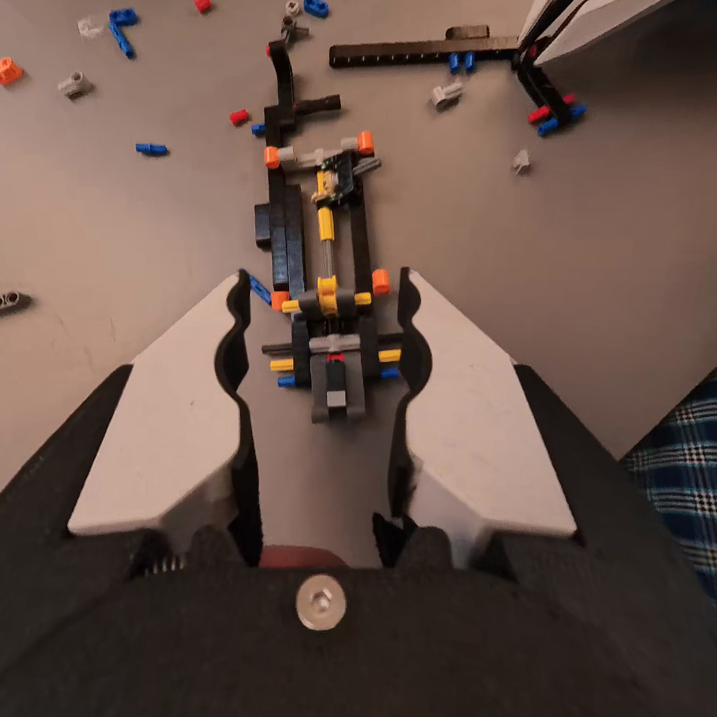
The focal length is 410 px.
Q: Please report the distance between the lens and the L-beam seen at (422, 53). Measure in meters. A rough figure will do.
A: 0.21
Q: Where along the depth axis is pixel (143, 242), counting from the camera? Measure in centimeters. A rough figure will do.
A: 20
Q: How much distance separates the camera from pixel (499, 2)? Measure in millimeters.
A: 219
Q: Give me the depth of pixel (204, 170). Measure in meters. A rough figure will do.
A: 0.21
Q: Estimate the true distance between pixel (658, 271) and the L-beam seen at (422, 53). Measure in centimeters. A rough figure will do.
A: 16
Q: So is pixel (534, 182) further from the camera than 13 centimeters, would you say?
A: yep
